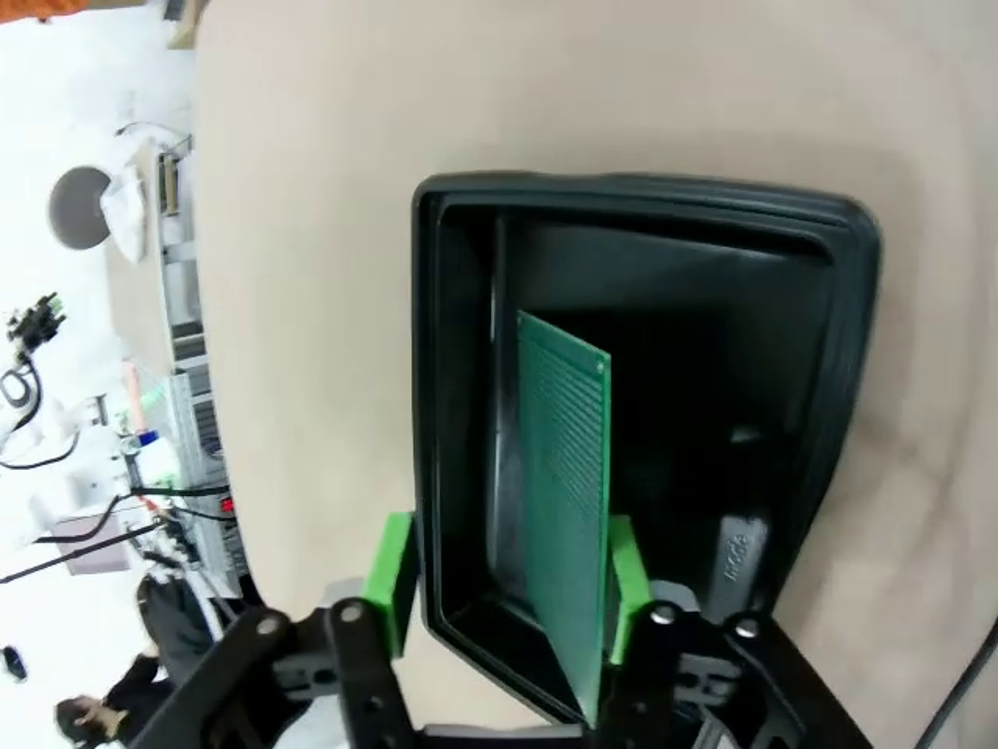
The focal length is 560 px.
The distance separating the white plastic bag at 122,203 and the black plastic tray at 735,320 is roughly 142.4 cm.
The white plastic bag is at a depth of 108.6 cm.
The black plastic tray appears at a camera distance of 14.0 cm.
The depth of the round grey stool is 122.0 cm.
